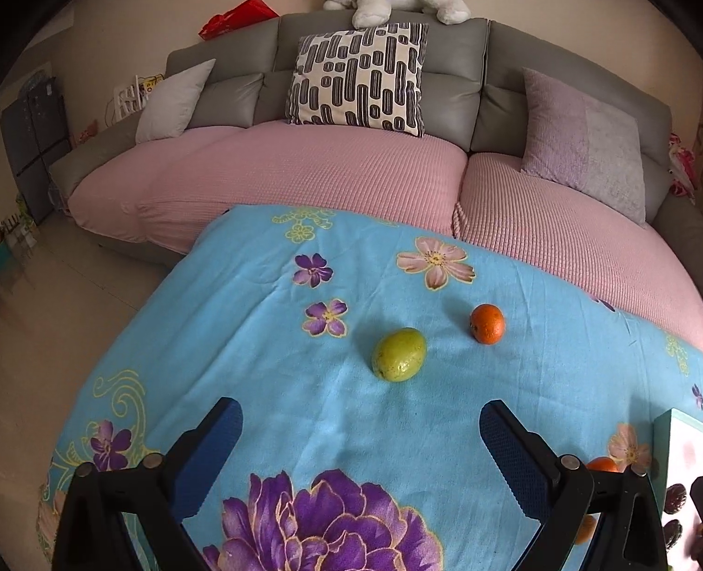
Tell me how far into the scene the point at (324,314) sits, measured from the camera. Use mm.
258

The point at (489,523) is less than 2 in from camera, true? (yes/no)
No.

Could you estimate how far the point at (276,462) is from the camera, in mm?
166

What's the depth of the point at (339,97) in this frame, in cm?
63.9

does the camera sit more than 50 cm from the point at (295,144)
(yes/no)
Yes.

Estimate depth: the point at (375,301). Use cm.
27.1

